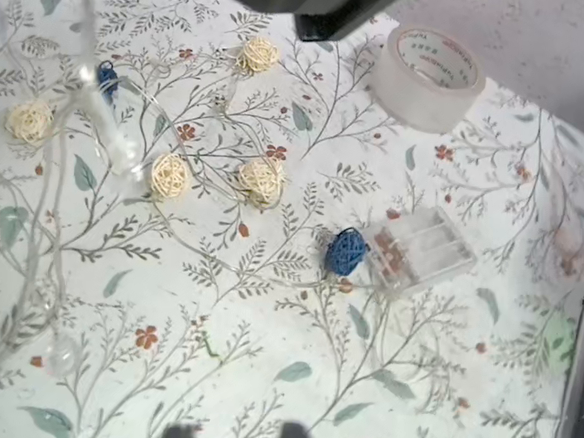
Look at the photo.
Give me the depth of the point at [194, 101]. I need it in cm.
45.2
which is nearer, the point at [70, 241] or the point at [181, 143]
point at [70, 241]
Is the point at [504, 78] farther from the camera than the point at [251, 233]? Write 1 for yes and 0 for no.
1
